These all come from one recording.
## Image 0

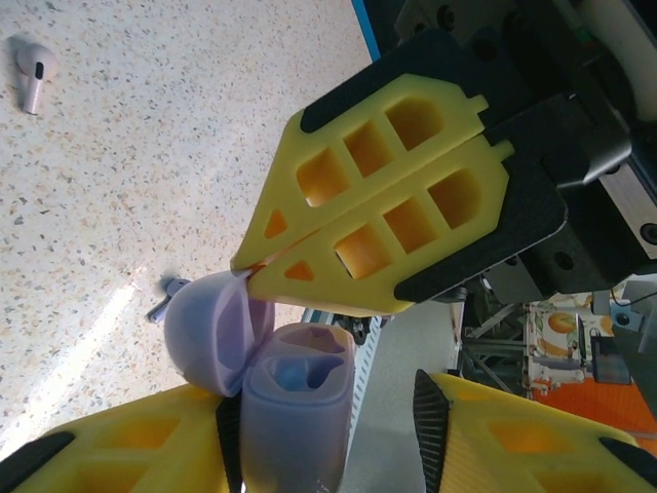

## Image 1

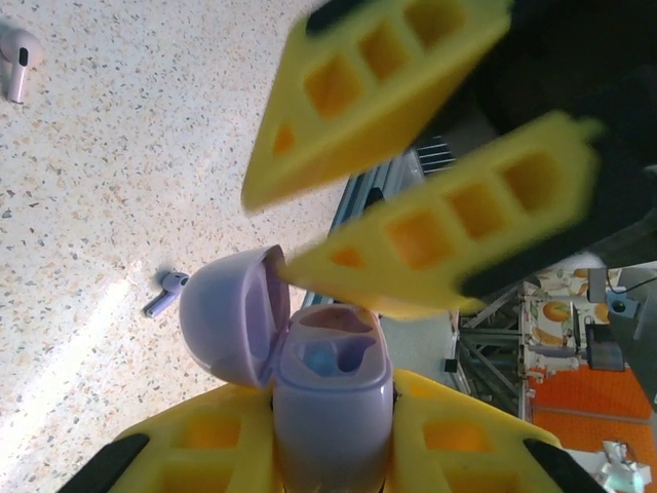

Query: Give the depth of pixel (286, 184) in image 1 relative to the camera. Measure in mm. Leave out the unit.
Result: 85
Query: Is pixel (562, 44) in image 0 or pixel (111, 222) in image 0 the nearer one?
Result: pixel (562, 44) in image 0
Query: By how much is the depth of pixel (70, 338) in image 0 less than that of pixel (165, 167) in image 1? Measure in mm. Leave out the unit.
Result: 53
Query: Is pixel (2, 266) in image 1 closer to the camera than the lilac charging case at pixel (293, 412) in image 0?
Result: No
